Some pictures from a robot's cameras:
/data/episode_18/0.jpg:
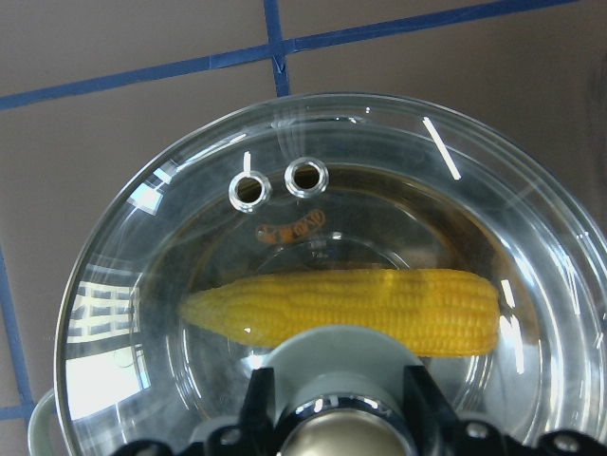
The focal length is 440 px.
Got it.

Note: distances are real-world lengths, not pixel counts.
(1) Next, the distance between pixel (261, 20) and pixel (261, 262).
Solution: approximately 175 millimeters
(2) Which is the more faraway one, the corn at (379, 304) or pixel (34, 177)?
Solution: pixel (34, 177)
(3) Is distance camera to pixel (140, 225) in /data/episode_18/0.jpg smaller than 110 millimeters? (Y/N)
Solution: N
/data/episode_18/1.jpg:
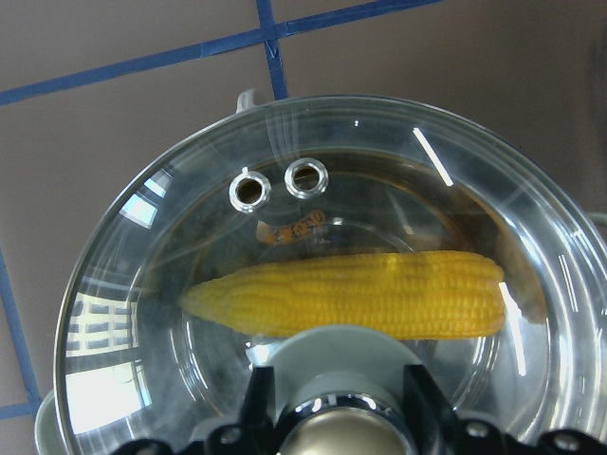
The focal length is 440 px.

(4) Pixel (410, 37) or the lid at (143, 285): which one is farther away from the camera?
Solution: pixel (410, 37)
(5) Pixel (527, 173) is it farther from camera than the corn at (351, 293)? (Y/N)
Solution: N
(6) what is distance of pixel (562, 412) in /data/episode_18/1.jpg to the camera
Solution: approximately 202 millimeters
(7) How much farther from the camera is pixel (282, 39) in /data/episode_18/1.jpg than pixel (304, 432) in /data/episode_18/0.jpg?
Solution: 180 millimeters
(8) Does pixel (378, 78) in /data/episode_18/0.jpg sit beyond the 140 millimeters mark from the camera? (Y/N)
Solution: Y
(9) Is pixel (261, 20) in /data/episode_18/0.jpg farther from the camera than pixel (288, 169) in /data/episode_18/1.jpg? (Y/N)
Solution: Y
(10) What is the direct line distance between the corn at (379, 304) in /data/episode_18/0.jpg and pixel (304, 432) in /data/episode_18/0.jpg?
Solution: approximately 111 millimeters
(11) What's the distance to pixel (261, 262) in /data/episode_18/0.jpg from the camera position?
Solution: approximately 277 millimeters
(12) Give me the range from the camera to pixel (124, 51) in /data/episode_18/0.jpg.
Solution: approximately 322 millimeters
